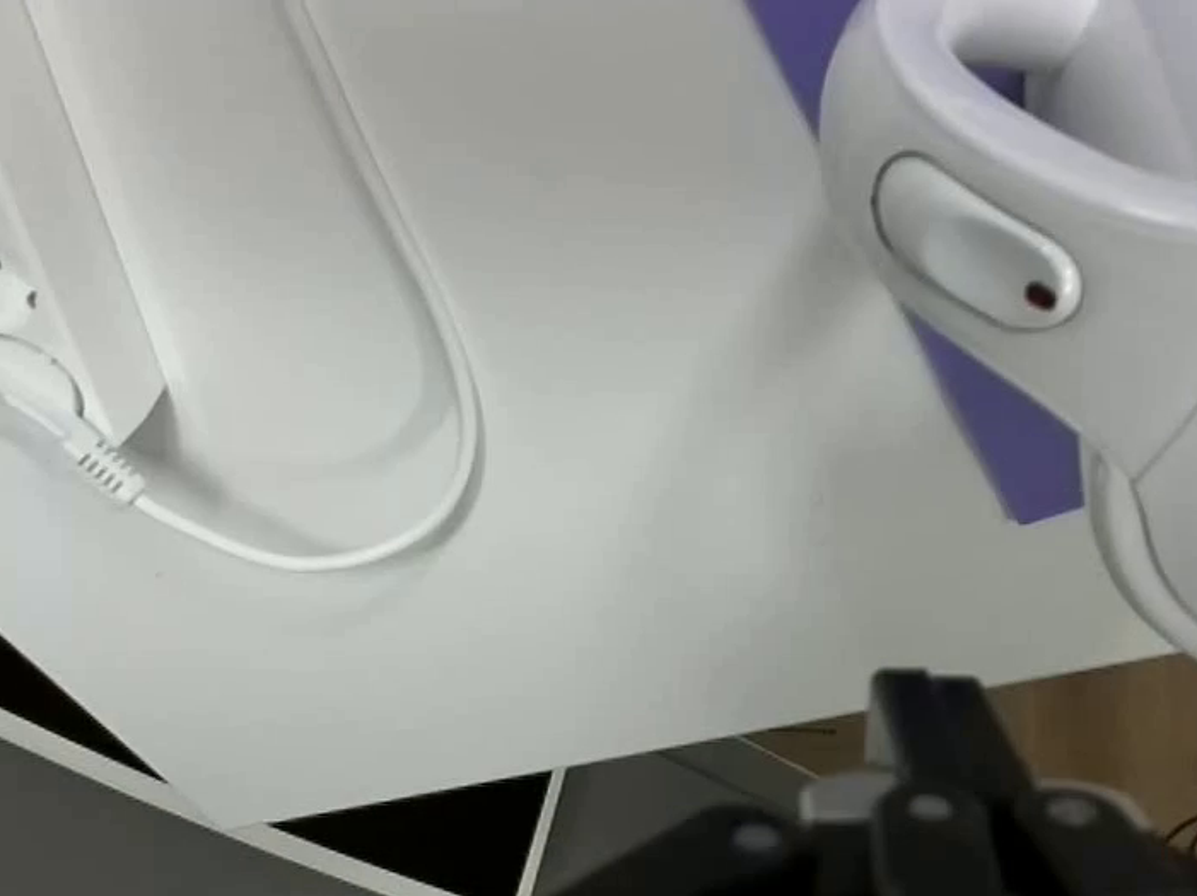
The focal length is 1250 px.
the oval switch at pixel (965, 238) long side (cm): 4
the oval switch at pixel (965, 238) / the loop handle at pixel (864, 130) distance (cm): 3
